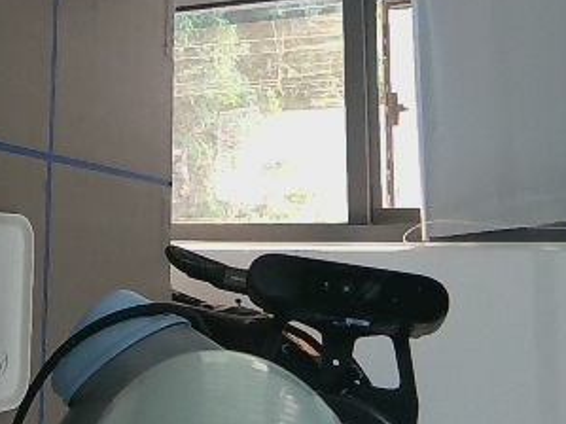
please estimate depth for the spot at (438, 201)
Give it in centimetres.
268.2 centimetres

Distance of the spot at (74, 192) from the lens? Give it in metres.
1.149 metres

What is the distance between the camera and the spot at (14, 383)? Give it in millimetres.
1005 millimetres

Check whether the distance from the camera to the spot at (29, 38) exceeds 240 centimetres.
no

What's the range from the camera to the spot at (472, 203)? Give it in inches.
104.4 inches

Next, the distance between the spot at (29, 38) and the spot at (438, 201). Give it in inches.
71.6 inches

